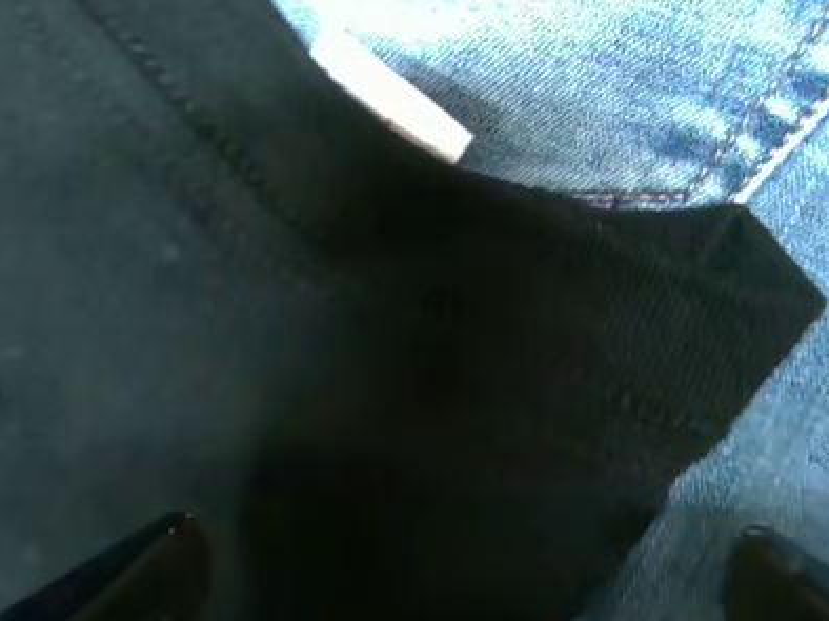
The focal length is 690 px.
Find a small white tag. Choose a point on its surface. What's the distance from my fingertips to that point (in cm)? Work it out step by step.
Where the fingertips would meet: at (464, 553), depth ≈ 9.5 cm
Small white tag: at (400, 106), depth ≈ 9.8 cm
Ahead = object depth - fingertip depth = 9.8 - 9.5 = 0.3 cm
Right of the fingertips ≈ -0.9 cm
Down from the fingertips ≈ -6.3 cm
Straight-line distance = sqrt(ahead^2 + right^2 + down^2) = sqrt(0.3^2 + (-0.9)^2 + (-6.3)^2) = 6.4 cm
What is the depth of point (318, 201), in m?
0.099
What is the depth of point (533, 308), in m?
0.097
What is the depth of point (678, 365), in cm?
9.6
